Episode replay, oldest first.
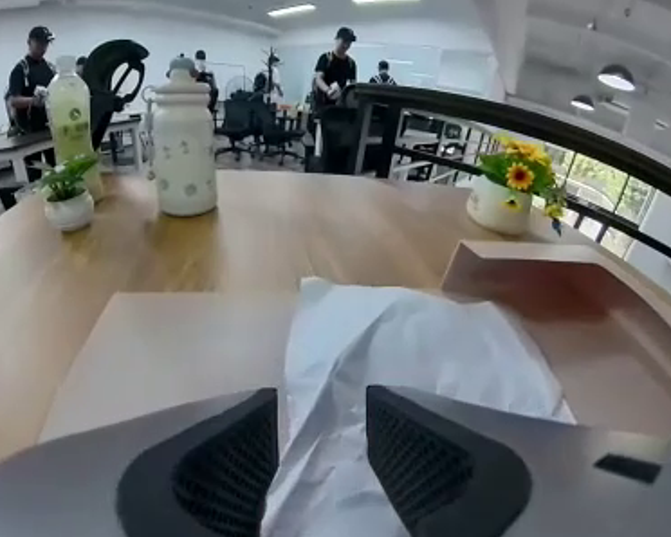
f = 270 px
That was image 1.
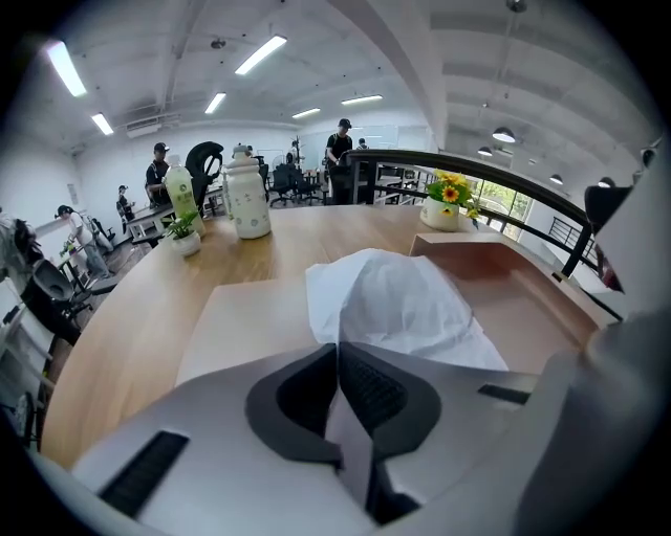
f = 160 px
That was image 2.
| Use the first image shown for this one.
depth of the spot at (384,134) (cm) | 101.4 |
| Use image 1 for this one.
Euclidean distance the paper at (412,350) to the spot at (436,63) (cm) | 573.5 |
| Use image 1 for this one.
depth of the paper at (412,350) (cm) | 17.9 |
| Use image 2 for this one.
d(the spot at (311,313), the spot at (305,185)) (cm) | 418.1 |
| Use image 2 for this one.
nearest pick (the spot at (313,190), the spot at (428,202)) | spot at (428,202) |
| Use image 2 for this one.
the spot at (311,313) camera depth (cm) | 16.2 |
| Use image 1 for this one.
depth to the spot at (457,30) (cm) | 371.6 |
